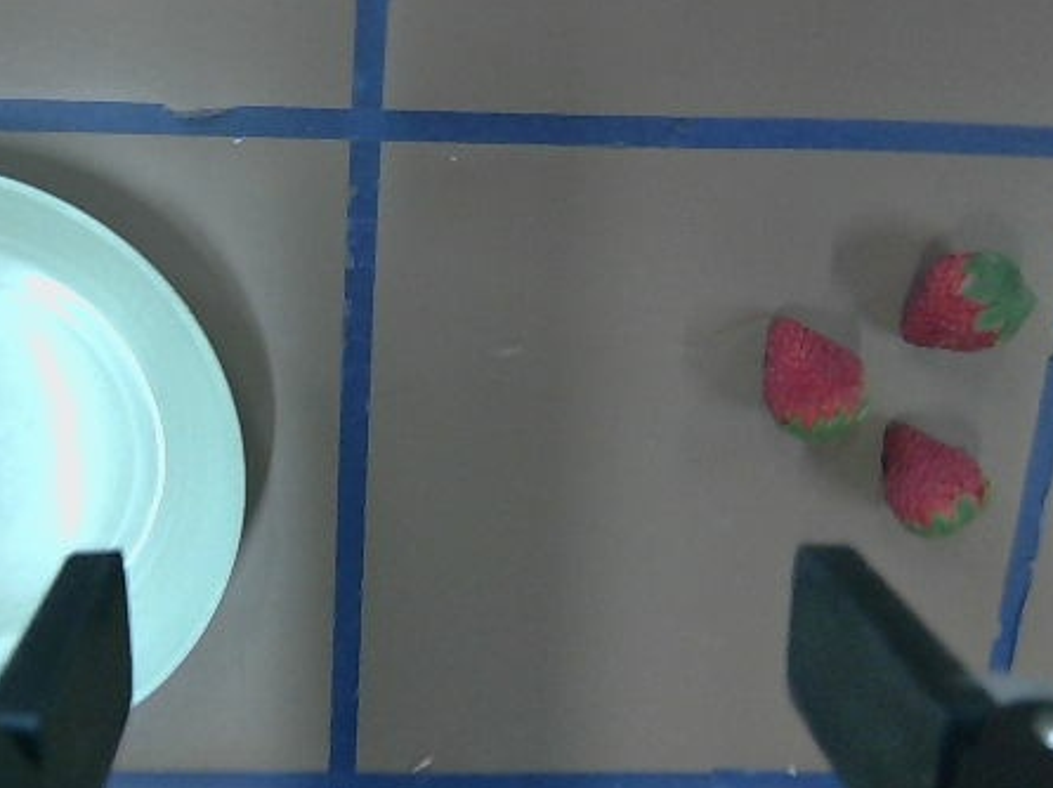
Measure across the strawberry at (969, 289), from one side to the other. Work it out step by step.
Real size ≈ 3.0 cm
Edge pixels: (969, 253), (969, 350)
Size in pixels = 350 - 253 = 97 px
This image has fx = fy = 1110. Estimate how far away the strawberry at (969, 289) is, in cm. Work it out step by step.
Depth = focal length × real size / size in pixels = 1110 × 3.0 / 97 = 34.3 cm
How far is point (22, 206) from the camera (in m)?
0.33
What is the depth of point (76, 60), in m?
0.34
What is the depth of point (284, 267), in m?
0.36
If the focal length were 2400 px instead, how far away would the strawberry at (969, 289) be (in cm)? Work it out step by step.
Depth = focal length × real size / size in pixels = 2400 × 3.0 / 97 = 74.2 cm
